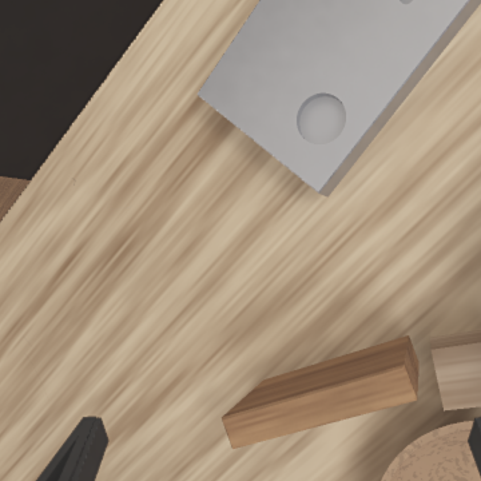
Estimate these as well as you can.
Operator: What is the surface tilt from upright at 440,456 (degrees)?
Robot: 44
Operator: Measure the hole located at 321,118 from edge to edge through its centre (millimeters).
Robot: 19
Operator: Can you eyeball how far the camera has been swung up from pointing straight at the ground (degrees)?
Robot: 21
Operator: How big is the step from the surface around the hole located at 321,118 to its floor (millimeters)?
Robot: 5
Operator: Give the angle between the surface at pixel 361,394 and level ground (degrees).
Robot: 0
